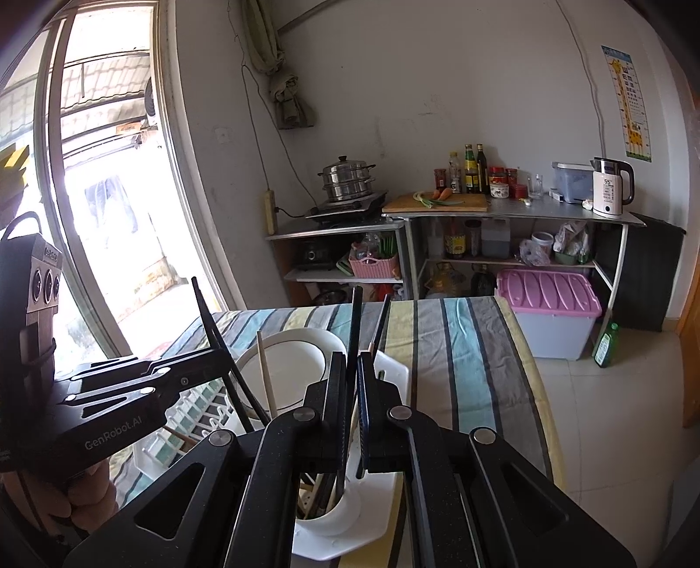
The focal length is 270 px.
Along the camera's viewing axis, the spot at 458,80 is 0.98 m out.
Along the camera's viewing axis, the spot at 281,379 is 0.33 m out.
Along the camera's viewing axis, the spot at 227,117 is 1.03 m out.
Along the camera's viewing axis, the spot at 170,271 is 3.20 m out.
